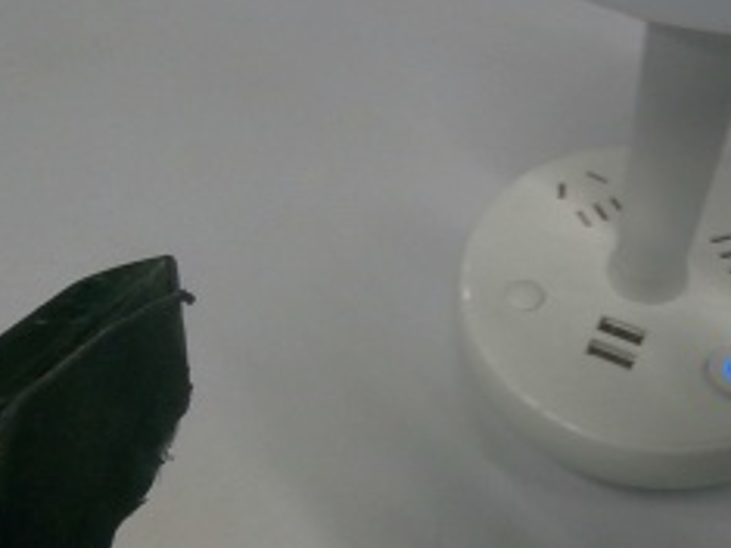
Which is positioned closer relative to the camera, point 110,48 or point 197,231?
point 197,231

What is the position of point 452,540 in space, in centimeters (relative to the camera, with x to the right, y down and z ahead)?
(2.5, 7.5, 19.3)

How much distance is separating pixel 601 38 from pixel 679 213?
0.611 feet

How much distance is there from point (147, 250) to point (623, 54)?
231 millimetres

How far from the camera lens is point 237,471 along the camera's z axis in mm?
218

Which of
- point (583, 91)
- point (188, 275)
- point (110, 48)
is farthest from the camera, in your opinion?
point (110, 48)

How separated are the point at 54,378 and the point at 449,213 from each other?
212 mm

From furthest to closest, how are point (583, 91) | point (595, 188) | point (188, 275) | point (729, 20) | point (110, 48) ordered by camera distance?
point (110, 48), point (583, 91), point (188, 275), point (595, 188), point (729, 20)

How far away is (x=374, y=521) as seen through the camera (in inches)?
7.90

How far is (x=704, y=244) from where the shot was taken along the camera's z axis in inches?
7.87

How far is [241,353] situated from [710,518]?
158mm

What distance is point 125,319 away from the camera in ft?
0.253

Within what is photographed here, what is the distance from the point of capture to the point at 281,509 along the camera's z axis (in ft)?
0.683

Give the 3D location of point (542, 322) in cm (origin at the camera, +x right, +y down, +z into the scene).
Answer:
(5.3, 1.4, 19.6)

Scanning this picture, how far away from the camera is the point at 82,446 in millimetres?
71

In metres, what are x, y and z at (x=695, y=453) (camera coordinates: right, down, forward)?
(0.084, 0.046, 0.166)

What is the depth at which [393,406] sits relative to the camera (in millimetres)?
221

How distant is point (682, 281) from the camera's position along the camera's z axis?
18.9 cm

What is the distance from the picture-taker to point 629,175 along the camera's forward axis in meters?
0.165

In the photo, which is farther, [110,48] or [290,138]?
[110,48]

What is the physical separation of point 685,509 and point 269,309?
153 mm

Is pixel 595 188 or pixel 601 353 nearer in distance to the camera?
pixel 601 353

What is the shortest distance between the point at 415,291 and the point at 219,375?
0.242ft
